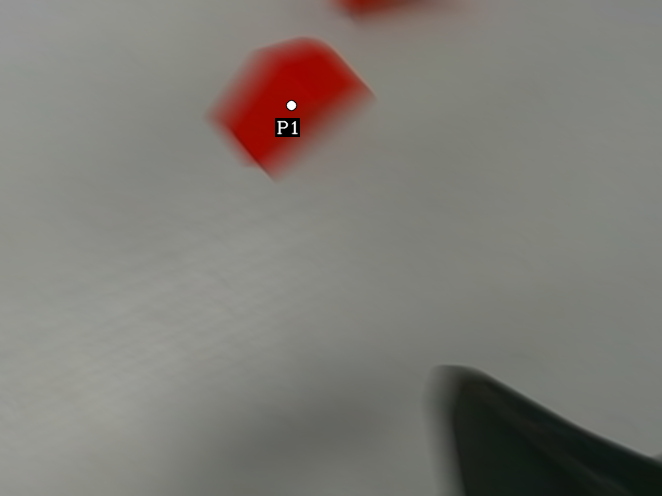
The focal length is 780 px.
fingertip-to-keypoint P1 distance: 0.138 m
